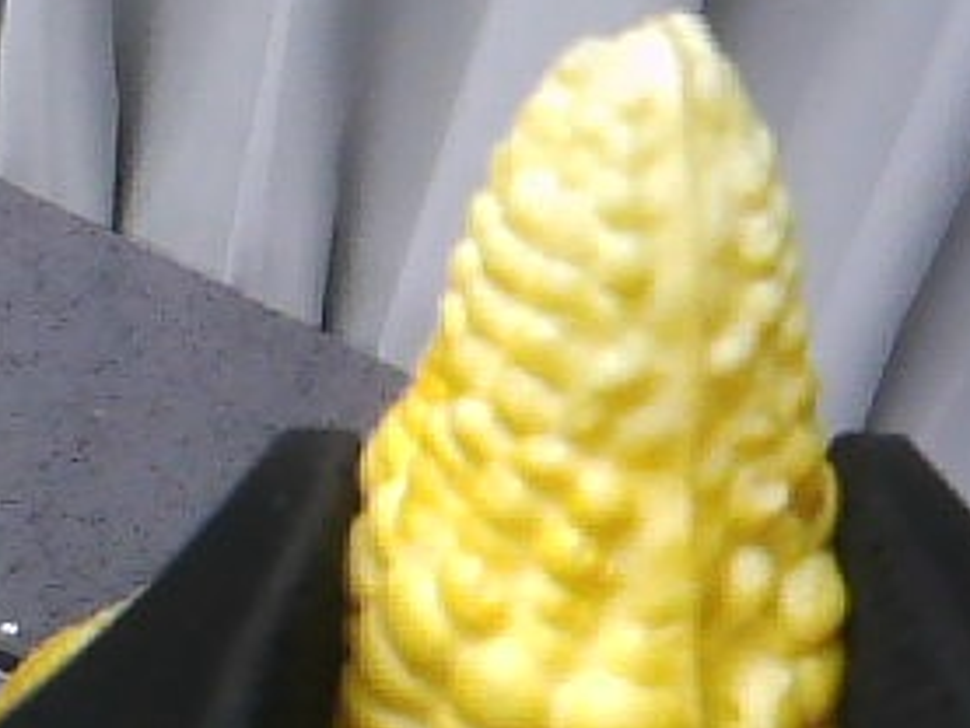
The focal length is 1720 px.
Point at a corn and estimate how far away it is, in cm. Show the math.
Pixel: (593, 582)
Opposite edges: (359, 518), (832, 522)
Apparent size = √((832 - 359)² + (522 - 518)²) = 473 px
Actual size ≈ 2.9 cm
Distance from the camera = focal length × actual size / apparent size = 1720 × 2.9 / 473 = 10.5 cm
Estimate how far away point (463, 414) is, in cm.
10.3
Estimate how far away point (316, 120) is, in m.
0.749
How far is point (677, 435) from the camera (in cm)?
9.8
